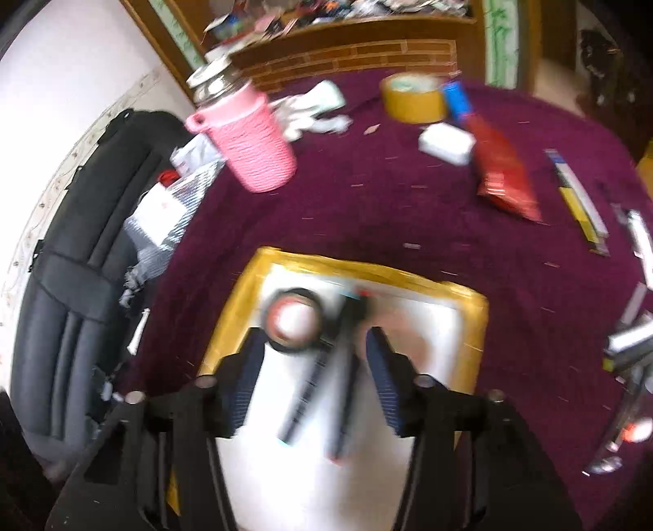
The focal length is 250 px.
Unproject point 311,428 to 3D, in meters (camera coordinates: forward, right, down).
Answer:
(0.170, -0.002, 0.126)

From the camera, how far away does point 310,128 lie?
1.161 ft

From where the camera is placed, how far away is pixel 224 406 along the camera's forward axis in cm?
6.7

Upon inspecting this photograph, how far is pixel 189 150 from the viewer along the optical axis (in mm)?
791

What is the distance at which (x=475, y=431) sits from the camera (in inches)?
2.21

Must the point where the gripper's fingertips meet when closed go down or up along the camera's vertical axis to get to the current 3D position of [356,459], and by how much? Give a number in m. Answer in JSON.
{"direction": "down", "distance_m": 0.105}

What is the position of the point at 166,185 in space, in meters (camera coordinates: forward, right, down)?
(0.851, -0.594, -0.336)

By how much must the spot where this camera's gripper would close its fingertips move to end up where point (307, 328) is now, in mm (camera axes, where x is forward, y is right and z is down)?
(70, -6, 11)

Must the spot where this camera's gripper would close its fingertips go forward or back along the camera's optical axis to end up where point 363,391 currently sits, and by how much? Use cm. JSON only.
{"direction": "forward", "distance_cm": 3.5}

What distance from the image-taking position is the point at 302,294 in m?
0.21

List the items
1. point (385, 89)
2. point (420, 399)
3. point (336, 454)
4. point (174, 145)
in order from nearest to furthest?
1. point (420, 399)
2. point (336, 454)
3. point (385, 89)
4. point (174, 145)

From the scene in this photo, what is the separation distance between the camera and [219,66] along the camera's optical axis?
0.18 metres

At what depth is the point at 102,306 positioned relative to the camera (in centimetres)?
71.0

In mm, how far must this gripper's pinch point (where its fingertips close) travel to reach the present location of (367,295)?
77

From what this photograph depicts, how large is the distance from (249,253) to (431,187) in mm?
215

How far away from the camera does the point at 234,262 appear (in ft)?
0.91

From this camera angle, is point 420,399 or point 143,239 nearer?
point 420,399

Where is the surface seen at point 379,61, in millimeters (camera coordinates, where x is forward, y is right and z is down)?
(687, 249, -785)

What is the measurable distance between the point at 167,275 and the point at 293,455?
0.900ft

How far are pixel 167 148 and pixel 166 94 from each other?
55.3cm

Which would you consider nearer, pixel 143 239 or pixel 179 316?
pixel 179 316

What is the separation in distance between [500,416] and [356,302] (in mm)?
145

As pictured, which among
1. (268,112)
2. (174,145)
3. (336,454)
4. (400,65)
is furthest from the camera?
(174,145)

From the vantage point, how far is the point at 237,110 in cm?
22.0

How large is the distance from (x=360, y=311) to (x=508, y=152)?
0.836 feet

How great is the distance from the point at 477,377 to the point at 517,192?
7.22 inches

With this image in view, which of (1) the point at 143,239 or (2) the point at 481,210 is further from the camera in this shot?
(1) the point at 143,239
